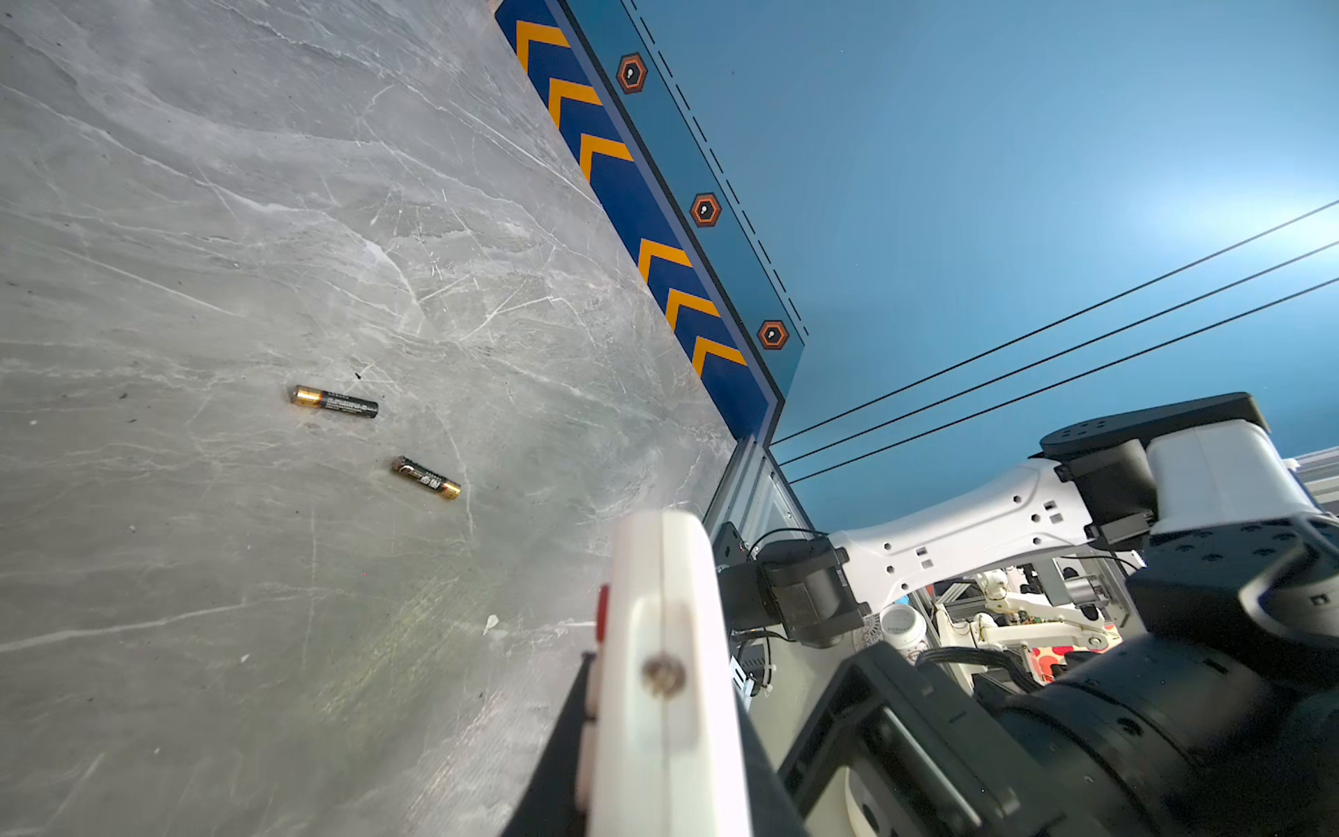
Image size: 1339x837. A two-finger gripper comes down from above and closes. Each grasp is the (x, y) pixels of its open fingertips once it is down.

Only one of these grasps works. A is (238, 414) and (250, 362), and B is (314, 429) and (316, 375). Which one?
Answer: B

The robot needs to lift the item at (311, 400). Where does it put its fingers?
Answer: [[333, 430], [338, 383]]

